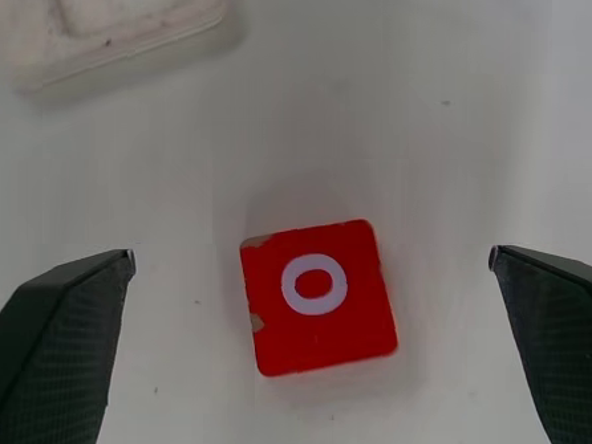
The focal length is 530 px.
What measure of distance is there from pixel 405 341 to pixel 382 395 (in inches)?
0.59

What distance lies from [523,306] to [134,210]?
0.332 ft

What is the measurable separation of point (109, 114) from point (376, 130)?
7.7cm

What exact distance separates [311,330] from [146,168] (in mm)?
66

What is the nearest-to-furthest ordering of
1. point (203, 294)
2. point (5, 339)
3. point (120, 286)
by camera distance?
1. point (5, 339)
2. point (120, 286)
3. point (203, 294)

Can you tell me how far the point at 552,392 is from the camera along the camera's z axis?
0.271 feet

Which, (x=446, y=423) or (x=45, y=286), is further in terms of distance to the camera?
(x=446, y=423)

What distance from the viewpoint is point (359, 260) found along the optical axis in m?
0.127

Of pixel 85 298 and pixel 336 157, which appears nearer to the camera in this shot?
pixel 85 298

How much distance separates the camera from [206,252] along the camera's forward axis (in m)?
0.141

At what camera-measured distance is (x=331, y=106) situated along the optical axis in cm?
15.2

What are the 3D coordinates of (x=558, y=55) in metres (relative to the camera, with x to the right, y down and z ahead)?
(0.079, -0.050, 0.157)

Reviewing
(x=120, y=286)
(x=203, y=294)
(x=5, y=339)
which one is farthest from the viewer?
(x=203, y=294)

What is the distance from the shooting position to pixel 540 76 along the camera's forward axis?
0.510 ft

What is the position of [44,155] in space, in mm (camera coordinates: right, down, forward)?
(-71, -19, 146)

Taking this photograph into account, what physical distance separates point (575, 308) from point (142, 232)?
0.107m

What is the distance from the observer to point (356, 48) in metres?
0.156

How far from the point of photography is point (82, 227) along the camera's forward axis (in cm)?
14.3

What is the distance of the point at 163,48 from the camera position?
15.3 cm

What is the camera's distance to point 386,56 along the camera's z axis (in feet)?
0.511

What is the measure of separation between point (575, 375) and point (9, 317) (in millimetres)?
80

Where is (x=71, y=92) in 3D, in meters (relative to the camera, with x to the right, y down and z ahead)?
(-0.065, -0.037, 0.149)

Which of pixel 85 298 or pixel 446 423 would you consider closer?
pixel 85 298
